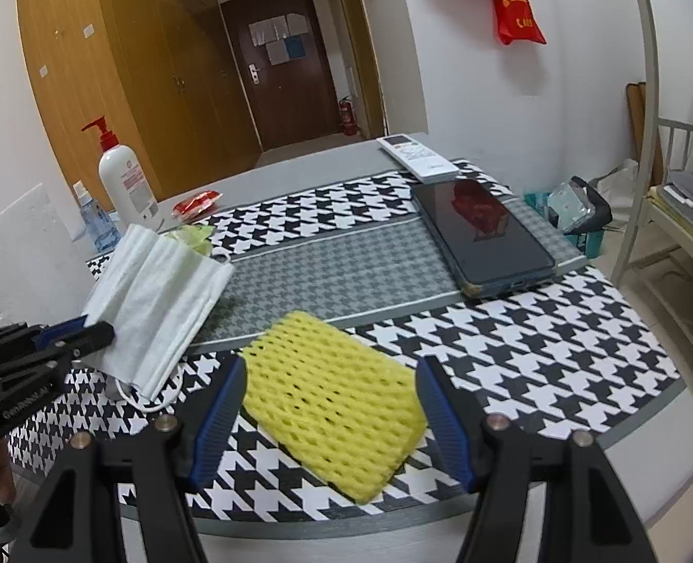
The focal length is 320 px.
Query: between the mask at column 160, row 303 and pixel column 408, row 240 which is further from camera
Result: Pixel column 408, row 240.
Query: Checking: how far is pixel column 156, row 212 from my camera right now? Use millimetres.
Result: ~416 mm.
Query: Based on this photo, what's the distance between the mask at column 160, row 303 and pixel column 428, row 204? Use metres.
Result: ~0.240 m.
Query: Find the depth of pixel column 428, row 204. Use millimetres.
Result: ~282 mm.
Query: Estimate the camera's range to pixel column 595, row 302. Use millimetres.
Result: ~170 mm.
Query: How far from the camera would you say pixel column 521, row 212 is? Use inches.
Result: ~10.4 in.
